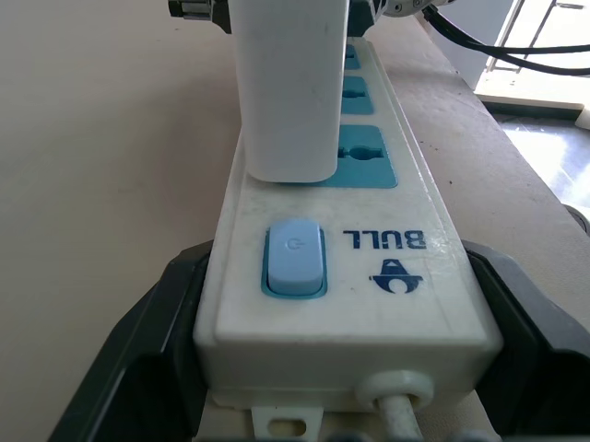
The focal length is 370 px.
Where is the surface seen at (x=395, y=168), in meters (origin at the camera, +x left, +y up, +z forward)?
(-0.028, 0.015, 0.102)

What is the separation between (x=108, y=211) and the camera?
13.0 centimetres

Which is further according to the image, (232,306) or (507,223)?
(507,223)

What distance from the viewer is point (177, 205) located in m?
0.14

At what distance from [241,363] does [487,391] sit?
0.157 feet

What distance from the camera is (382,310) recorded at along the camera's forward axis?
0.07m

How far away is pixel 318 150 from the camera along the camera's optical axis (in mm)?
87

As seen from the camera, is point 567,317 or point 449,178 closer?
point 567,317

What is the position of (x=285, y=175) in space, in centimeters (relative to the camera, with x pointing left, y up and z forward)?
(0.3, 1.2, 9.1)

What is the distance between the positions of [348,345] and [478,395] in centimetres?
3.1

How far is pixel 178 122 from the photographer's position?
175mm

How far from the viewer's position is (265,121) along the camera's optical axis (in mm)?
82

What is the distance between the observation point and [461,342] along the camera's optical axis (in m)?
0.06

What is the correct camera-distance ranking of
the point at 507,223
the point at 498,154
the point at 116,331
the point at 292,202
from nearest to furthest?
the point at 116,331, the point at 292,202, the point at 507,223, the point at 498,154

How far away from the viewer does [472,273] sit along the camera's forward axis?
75mm

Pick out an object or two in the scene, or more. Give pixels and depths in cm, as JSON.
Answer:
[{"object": "power strip", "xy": [369, 267], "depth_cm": 7.5}, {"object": "blue switch", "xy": [293, 257], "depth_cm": 7.3}, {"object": "white charger", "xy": [288, 87], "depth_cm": 7.6}]

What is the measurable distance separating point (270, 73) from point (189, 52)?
0.19 m

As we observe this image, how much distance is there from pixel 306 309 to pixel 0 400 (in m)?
0.08
